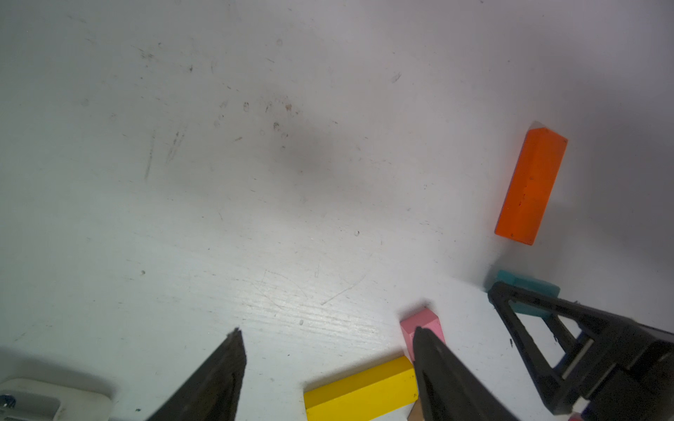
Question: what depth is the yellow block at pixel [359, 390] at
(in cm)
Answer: 18.4 cm.

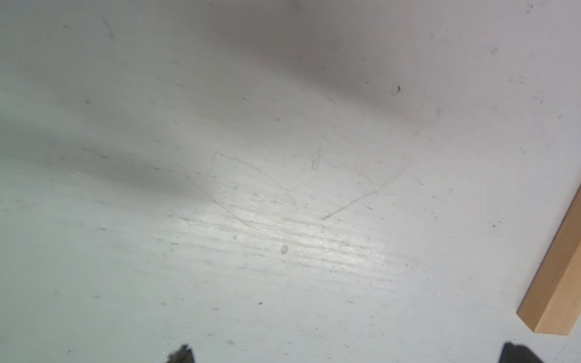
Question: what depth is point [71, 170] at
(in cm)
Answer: 13.2 cm.

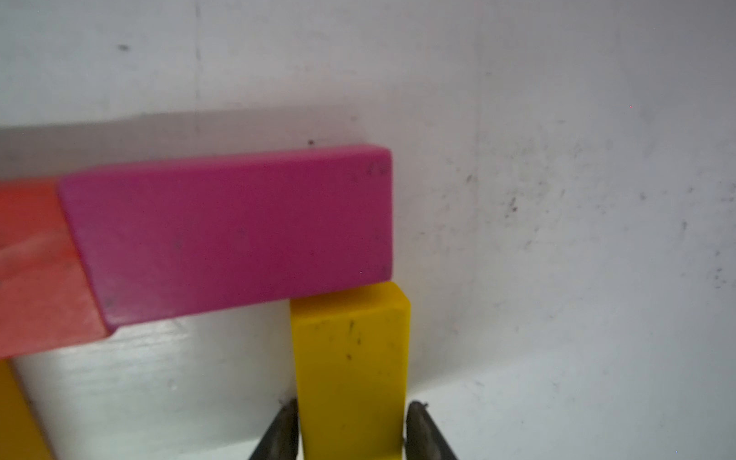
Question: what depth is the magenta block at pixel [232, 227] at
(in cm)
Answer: 4.8 cm.

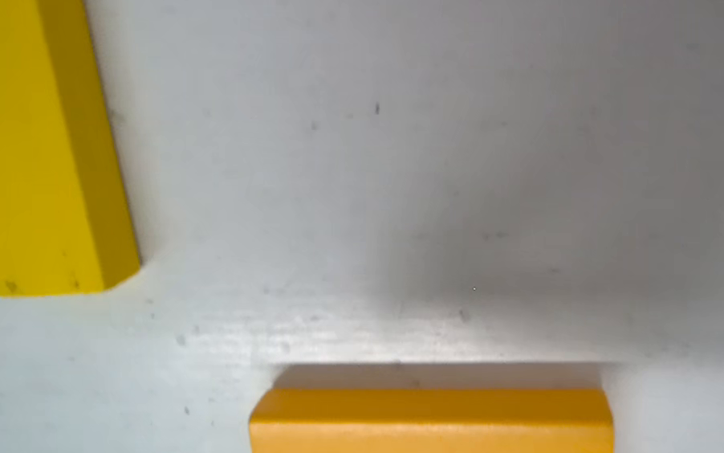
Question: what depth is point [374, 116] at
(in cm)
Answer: 12.8 cm.

